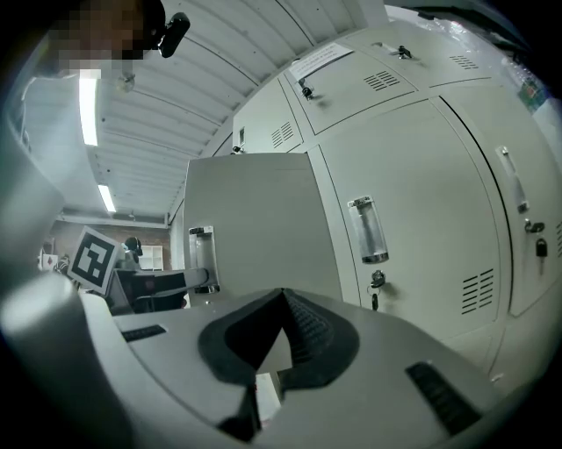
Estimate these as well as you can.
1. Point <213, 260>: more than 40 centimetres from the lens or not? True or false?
false
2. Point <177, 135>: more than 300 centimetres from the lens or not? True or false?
false
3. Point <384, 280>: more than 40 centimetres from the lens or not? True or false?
false
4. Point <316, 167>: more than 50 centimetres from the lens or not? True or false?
false
